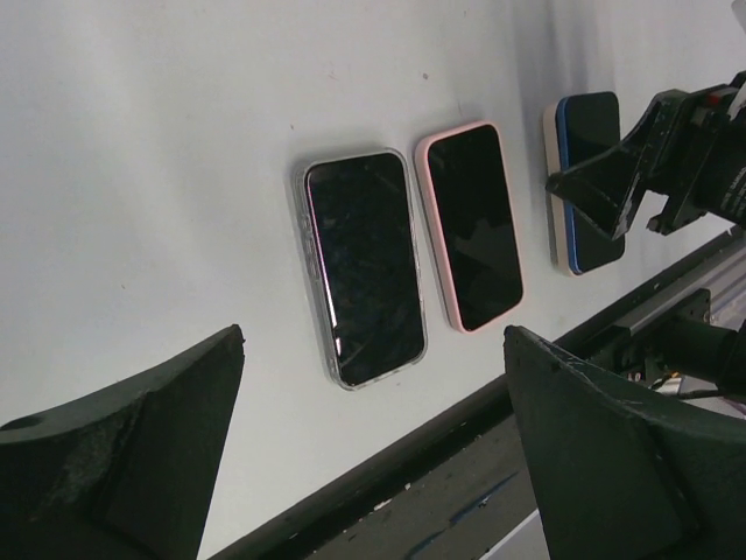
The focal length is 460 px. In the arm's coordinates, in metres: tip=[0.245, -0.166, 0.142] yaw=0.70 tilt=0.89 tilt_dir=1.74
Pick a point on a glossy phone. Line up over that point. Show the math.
Glossy phone: at (462, 175)
Where the gripper would land: (250, 285)
Offset right in the picture ≈ 0.152 m
Offset up in the picture ≈ 0.067 m
Picture right, in the arm's axes = (cos(yaw), sin(yaw)) = (cos(0.70), sin(0.70)) = (0.765, 0.644)
Picture up, in the arm's axes = (-sin(yaw), cos(yaw)) = (-0.644, 0.765)
Move = offset right × picture right + offset up × picture up = 0.152 × (0.765, 0.644) + 0.067 × (-0.644, 0.765) = (0.073, 0.149) m
Goal = tip + move = (0.245, -0.166) + (0.073, 0.149) = (0.318, -0.017) m
Length of the move = √(0.073² + 0.149²) = 0.166 m
Lined up already (within 0.02 m)? 0.166 ≥ 0.02, so no
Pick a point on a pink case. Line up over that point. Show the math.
Pink case: at (421, 154)
Where the gripper would land: (250, 285)
Offset right in the picture ≈ 0.116 m
Offset up in the picture ≈ 0.079 m
Picture right, in the arm's axes = (cos(yaw), sin(yaw)) = (cos(0.70), sin(0.70)) = (0.765, 0.644)
Picture up, in the arm's axes = (-sin(yaw), cos(yaw)) = (-0.644, 0.765)
Move = offset right × picture right + offset up × picture up = 0.116 × (0.765, 0.644) + 0.079 × (-0.644, 0.765) = (0.038, 0.135) m
Goal = tip + move = (0.245, -0.166) + (0.038, 0.135) = (0.283, -0.031) m
Length of the move = √(0.038² + 0.135²) = 0.140 m
Lined up already (within 0.02 m)? 0.140 ≥ 0.02, so no
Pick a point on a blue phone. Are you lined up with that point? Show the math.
Blue phone: at (581, 125)
Where the gripper would land: (250, 285)
Offset right in the picture ≈ 0.273 m
Offset up in the picture ≈ 0.111 m
Picture right, in the arm's axes = (cos(yaw), sin(yaw)) = (cos(0.70), sin(0.70)) = (0.765, 0.644)
Picture up, in the arm's axes = (-sin(yaw), cos(yaw)) = (-0.644, 0.765)
Move = offset right × picture right + offset up × picture up = 0.273 × (0.765, 0.644) + 0.111 × (-0.644, 0.765) = (0.137, 0.261) m
Goal = tip + move = (0.245, -0.166) + (0.137, 0.261) = (0.382, 0.095) m
Length of the move = √(0.137² + 0.261²) = 0.295 m
Lined up (within 0.02 m)? 0.295 ≥ 0.02, so no
